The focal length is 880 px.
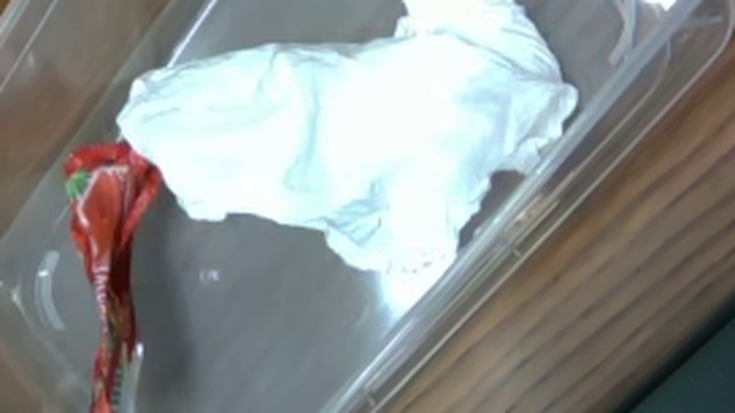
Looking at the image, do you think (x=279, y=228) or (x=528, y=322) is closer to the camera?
(x=528, y=322)

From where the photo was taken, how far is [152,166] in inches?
15.31

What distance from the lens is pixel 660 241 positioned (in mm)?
351

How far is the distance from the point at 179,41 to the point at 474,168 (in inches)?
6.14

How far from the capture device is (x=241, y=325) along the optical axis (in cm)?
39.2

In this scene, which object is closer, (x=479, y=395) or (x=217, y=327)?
(x=479, y=395)

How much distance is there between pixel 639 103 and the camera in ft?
1.162

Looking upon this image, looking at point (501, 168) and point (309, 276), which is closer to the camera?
point (501, 168)

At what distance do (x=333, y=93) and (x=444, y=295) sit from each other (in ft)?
0.294

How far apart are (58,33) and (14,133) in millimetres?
50

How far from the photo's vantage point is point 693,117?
13.80 inches

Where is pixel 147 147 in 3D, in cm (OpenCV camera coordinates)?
(-9.6, -2.6, 37.6)

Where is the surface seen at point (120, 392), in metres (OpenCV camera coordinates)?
(-0.104, 0.078, 0.354)

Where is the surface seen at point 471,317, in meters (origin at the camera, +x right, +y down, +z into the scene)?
(0.041, 0.046, 0.368)

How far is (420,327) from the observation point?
36.1 centimetres

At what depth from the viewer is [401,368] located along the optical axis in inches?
14.76

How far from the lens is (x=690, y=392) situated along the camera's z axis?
34.2 centimetres

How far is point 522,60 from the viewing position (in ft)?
1.068

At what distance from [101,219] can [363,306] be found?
0.121 m

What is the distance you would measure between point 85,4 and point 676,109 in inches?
8.93

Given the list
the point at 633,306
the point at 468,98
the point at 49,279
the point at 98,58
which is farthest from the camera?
the point at 49,279

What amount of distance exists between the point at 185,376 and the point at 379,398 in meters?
0.092

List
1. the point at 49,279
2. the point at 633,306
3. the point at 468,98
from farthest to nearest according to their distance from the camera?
1. the point at 49,279
2. the point at 633,306
3. the point at 468,98
